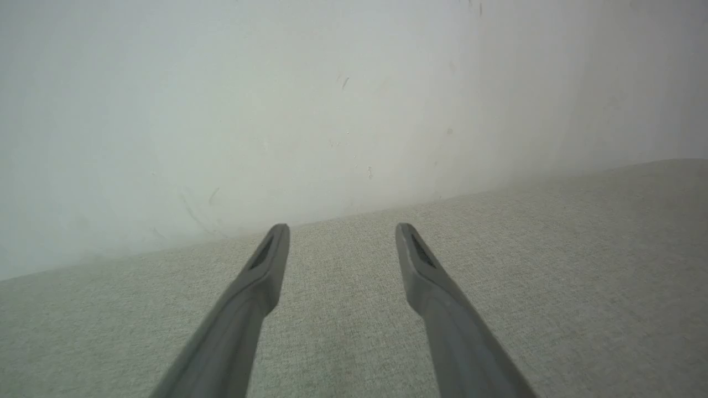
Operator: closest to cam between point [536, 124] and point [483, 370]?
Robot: Point [483, 370]
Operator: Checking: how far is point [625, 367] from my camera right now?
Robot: 12.4 cm
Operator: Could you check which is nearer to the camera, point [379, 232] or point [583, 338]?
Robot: Point [583, 338]
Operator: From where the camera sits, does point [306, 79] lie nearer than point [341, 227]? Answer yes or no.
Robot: No
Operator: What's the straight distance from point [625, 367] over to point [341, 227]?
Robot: 21.5 cm
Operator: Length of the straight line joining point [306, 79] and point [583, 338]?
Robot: 35.9 cm
